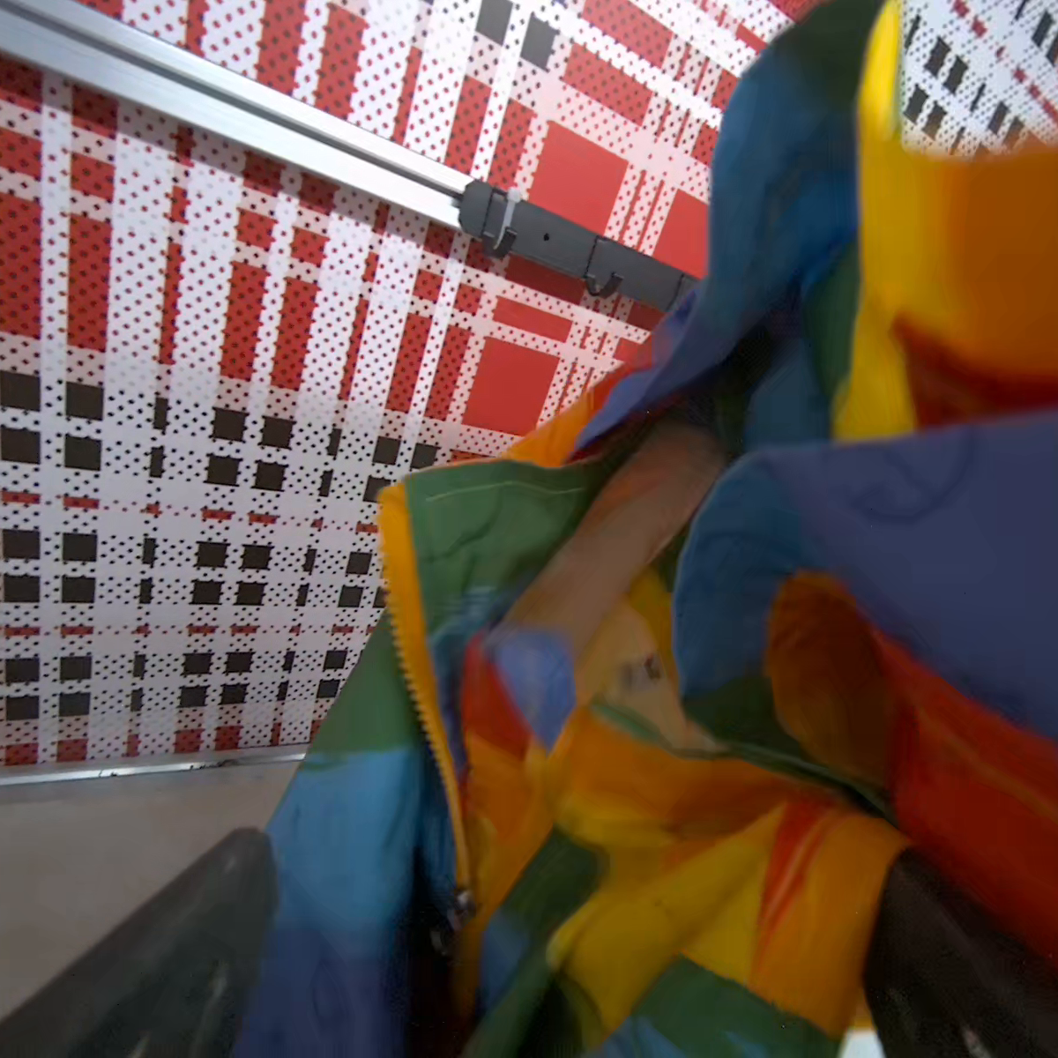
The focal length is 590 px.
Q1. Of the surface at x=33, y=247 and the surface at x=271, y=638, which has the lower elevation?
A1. It's the surface at x=271, y=638.

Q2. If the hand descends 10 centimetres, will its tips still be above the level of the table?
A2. Yes

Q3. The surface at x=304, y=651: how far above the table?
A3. It's 8 centimetres up.

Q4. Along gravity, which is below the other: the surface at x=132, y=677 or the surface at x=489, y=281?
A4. The surface at x=132, y=677 is lower.

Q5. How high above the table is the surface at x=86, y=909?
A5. It's 0 centimetres up.

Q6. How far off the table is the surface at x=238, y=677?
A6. Its height is 5 centimetres.

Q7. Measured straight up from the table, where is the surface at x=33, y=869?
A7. Its height is 0 centimetres.

